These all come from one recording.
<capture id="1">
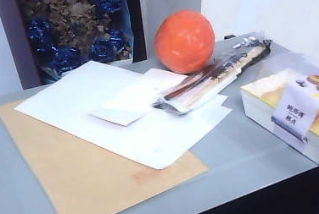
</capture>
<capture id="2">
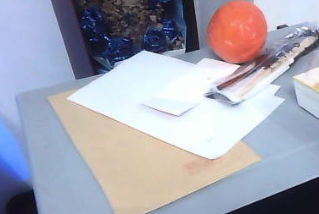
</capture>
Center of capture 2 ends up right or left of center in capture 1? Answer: Left
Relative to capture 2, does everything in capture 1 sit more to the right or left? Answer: Left
